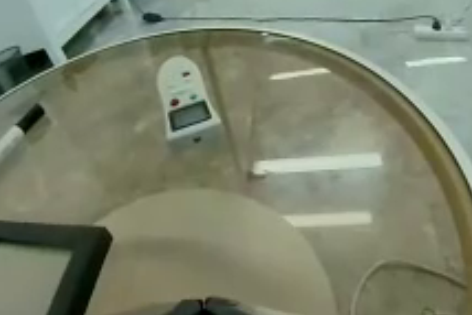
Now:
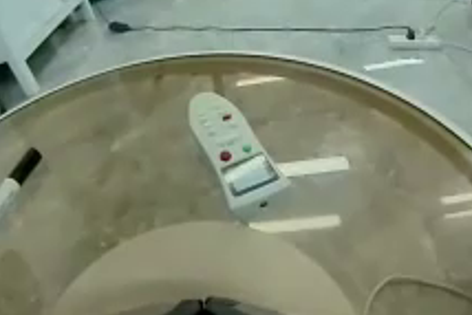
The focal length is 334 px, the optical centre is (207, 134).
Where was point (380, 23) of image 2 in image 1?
[407, 13]
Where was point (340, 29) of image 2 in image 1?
[366, 20]
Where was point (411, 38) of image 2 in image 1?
[437, 28]
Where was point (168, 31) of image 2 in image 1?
[199, 21]
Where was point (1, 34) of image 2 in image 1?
[39, 22]
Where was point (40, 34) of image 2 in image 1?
[77, 23]
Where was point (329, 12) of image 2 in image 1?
[357, 3]
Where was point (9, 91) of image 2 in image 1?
[47, 76]
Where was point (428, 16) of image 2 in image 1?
[458, 7]
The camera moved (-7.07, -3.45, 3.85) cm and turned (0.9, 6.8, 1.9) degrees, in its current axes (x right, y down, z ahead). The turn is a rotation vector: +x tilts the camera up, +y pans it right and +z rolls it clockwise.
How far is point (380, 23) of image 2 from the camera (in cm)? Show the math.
Match in image 1: (407, 13)
Lens distortion: too large to triangulate
Depth ≈ 132.4 cm
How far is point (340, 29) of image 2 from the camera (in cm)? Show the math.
Match in image 1: (366, 20)
Lens distortion: too large to triangulate
Depth ≈ 133.7 cm
